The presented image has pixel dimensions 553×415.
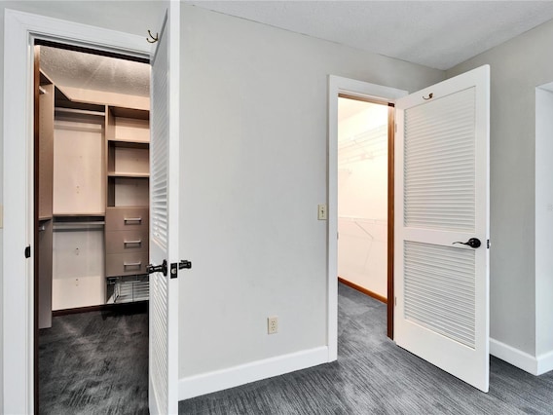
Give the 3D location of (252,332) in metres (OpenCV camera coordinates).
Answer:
(-0.16, 0.85, 1.98)

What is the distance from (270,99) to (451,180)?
1394 millimetres

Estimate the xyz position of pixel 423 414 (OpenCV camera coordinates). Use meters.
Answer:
(0.84, 1.18, 1.66)

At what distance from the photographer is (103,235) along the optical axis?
3.22m

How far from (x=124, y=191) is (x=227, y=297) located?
218cm

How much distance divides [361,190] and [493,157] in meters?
1.77

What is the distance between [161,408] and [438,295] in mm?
1950

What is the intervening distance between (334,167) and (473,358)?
156cm

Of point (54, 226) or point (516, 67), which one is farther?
point (54, 226)

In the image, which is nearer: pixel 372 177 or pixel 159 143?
pixel 159 143

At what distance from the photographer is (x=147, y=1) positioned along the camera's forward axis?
1651 millimetres

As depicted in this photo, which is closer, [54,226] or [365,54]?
[365,54]

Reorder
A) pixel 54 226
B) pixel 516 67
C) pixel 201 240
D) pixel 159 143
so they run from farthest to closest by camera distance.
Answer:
1. pixel 54 226
2. pixel 516 67
3. pixel 201 240
4. pixel 159 143

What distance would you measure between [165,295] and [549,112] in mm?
2830

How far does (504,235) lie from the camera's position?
2287 millimetres

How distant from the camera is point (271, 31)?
2.00m

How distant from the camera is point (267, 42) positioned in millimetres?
1992

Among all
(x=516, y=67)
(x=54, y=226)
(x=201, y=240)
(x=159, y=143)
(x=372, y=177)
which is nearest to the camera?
(x=159, y=143)

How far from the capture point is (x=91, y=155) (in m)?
3.19

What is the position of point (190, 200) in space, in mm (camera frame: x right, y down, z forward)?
(-538, -45, 1795)

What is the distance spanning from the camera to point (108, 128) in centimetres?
308

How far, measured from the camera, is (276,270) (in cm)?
205

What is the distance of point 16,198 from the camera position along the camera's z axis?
55.3 inches
